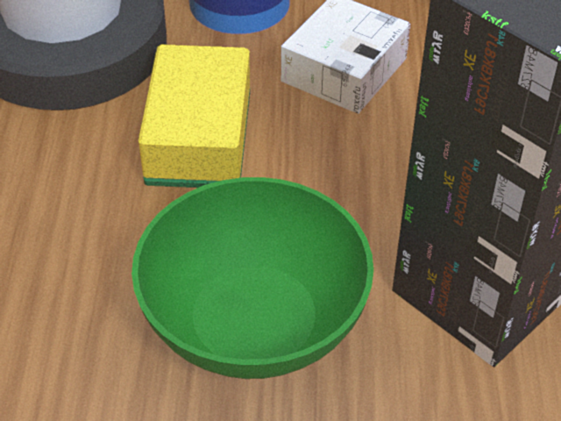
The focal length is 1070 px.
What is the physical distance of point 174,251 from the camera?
1.843 ft

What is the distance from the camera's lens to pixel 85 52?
65.3cm

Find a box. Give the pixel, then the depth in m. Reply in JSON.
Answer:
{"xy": [344, 53], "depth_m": 0.661}

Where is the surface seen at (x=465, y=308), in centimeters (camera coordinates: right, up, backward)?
(9.2, -4.8, -53.1)

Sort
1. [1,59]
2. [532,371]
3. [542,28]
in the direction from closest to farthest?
1. [542,28]
2. [532,371]
3. [1,59]

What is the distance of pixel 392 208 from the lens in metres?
0.615

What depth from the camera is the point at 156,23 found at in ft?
2.217

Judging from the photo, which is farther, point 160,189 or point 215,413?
point 160,189

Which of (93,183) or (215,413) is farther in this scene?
(93,183)

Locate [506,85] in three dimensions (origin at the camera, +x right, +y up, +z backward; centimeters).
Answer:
(9.0, 5.0, -42.7)

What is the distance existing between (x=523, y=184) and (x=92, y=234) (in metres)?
0.257

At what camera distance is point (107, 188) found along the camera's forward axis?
0.625 m

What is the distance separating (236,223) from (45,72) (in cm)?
16.2

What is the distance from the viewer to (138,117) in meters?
0.665

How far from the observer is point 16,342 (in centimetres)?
55.1

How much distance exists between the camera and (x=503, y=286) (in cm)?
49.9

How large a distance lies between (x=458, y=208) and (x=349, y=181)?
143 millimetres

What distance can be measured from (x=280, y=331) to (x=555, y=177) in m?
0.172
